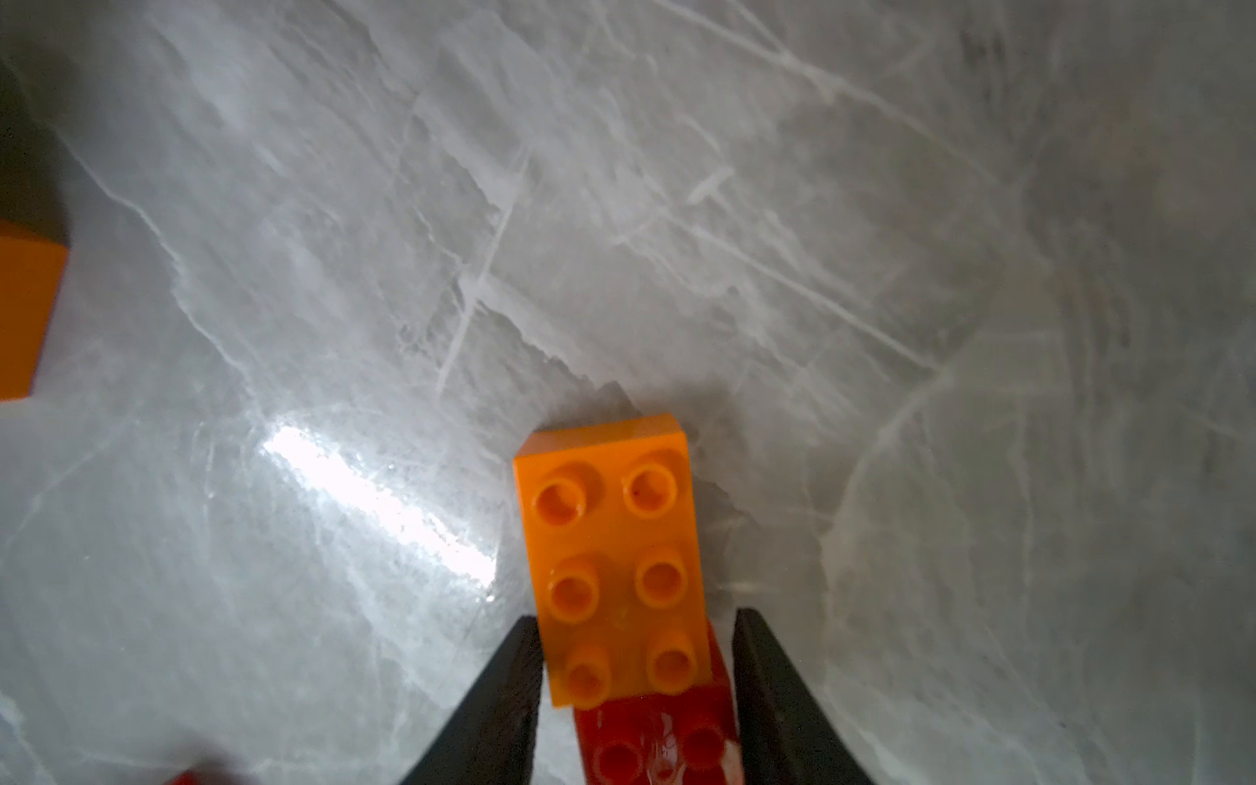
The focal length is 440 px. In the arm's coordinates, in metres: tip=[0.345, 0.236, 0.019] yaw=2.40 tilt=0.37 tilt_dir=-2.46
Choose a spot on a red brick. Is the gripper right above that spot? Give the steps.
Red brick: pixel (653, 740)
Going straight down, the gripper lands at: (628, 642)
Error right in the picture ≈ 0.004 m
Error up in the picture ≈ -0.011 m
Picture right, in the arm's axes = (cos(yaw), sin(yaw)) = (cos(2.40), sin(2.40)) = (-0.737, 0.675)
Picture up, in the arm's axes = (-sin(yaw), cos(yaw)) = (-0.675, -0.737)
Move = error right × picture right + error up × picture up = 0.004 × (-0.737, 0.675) + (-0.011) × (-0.675, -0.737) = (0.004, 0.011) m
Goal = tip + move = (0.345, 0.236) + (0.004, 0.011) = (0.349, 0.247) m
Length of the move = √(0.004² + 0.011²) = 0.012 m
Lined up (within 0.02 m)? 0.012 < 0.02, so yes
